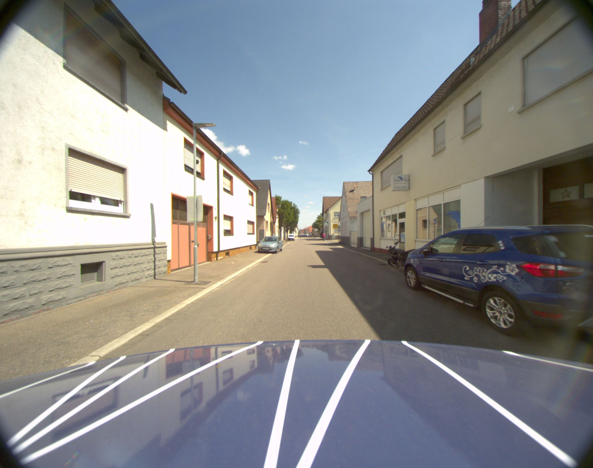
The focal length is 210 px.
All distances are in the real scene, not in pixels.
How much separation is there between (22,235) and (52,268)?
0.77 meters

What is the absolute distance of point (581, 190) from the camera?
588cm

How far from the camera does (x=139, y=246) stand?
654 cm

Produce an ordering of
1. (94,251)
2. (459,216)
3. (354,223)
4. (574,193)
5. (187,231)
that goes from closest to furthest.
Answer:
(94,251), (574,193), (459,216), (187,231), (354,223)

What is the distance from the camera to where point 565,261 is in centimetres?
304

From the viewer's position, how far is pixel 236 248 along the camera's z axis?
15.5 meters

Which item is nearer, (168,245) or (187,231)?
(168,245)

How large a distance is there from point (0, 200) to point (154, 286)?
384cm

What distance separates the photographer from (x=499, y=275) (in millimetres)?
3185

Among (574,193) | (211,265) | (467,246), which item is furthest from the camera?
(211,265)

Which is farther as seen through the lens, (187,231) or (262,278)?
(187,231)

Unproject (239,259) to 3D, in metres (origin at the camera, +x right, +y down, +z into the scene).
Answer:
(-3.87, 1.55, 13.93)

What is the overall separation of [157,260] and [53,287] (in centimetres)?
297

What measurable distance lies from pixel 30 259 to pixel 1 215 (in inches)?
34.4

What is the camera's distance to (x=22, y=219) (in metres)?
3.86

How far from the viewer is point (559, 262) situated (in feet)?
8.73

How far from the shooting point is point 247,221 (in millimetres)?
18568

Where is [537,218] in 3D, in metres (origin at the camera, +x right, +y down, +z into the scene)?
(7.87, -0.60, 6.82)

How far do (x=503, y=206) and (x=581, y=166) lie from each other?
6.09 feet

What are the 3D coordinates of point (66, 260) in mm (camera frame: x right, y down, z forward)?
(-4968, 516, 4466)

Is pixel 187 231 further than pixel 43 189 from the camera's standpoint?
Yes

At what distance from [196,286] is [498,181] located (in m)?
10.5

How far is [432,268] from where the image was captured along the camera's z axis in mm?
4736
